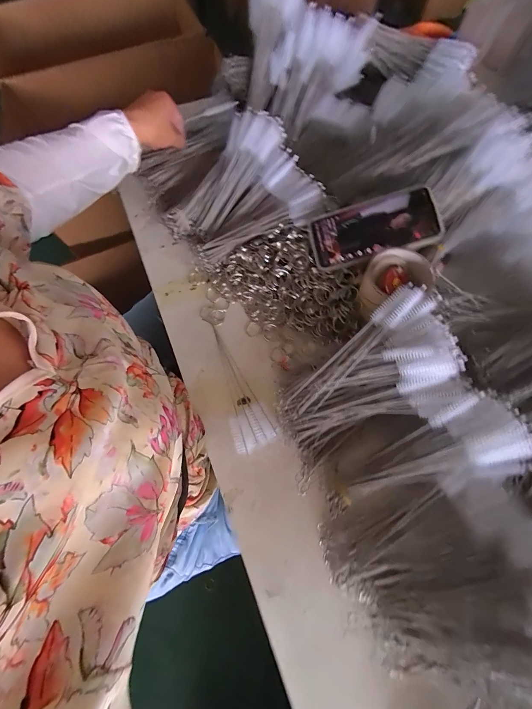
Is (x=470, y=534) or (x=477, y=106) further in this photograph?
(x=477, y=106)

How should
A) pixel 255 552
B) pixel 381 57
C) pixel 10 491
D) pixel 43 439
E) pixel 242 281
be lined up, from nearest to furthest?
pixel 10 491 < pixel 43 439 < pixel 255 552 < pixel 242 281 < pixel 381 57

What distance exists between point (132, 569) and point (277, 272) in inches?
14.32

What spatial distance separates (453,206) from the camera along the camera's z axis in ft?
1.283

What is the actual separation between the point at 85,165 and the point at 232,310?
0.879 ft

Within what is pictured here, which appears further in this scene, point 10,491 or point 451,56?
point 451,56

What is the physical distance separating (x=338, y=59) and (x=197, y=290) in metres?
0.488

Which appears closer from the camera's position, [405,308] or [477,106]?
[405,308]

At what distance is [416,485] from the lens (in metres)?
0.316

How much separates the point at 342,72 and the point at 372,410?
0.622 m

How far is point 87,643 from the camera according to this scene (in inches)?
5.71

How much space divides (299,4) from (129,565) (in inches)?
30.88

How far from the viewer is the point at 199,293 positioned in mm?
445

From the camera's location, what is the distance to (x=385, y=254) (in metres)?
0.371

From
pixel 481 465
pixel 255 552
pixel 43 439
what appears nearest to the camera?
pixel 43 439

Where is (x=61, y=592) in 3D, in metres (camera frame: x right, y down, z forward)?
(-0.110, 0.128, 0.153)

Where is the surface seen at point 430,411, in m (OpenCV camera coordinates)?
(0.173, 0.060, 0.296)

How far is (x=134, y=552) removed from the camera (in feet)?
0.595

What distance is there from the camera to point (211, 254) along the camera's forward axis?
1.407 ft

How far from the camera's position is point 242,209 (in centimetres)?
45.4

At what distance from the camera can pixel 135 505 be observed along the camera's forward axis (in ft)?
0.650

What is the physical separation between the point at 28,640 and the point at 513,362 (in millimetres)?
477

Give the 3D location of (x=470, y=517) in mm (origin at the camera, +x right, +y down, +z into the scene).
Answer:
(213, 170, 292)
